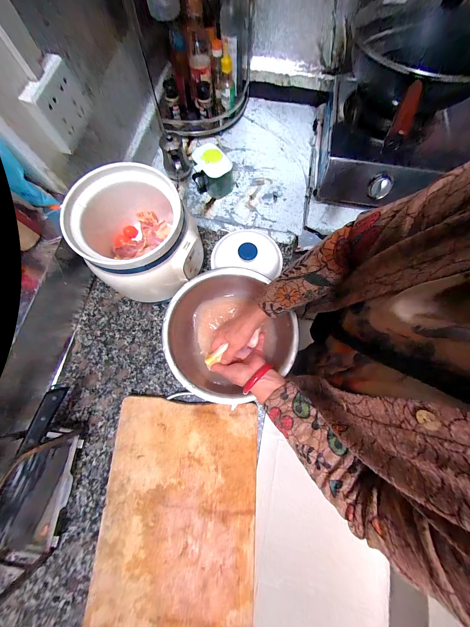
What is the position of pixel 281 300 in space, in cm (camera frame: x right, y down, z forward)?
(8.3, -2.3, 38.3)

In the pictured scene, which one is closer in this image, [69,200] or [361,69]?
[69,200]

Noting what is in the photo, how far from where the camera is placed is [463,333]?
15.6cm

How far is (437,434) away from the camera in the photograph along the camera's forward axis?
0.159m

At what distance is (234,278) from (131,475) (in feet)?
1.512

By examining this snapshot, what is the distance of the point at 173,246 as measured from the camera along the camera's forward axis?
39.3cm

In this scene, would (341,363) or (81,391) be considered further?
(81,391)

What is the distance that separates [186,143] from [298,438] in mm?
883

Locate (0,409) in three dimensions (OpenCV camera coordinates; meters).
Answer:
(-0.476, 0.195, 0.430)

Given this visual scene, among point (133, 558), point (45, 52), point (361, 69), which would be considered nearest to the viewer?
point (45, 52)

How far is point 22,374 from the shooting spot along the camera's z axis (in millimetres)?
461

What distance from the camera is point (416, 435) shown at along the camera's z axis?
0.172 metres

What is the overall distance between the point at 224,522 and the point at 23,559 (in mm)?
364

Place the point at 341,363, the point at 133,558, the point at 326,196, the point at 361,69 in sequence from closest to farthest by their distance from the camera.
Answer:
the point at 341,363 → the point at 133,558 → the point at 361,69 → the point at 326,196

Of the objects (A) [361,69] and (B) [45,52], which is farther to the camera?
(A) [361,69]

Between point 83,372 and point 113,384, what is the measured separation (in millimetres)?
77

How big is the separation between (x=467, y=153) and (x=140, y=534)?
1424mm

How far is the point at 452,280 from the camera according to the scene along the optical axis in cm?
17.3

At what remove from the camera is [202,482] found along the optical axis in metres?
0.428

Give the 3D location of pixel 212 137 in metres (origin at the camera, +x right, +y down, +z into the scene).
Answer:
(-0.075, -0.588, 0.707)

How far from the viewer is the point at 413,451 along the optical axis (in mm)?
172

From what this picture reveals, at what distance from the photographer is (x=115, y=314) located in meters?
0.535

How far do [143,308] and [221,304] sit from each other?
20.0 cm
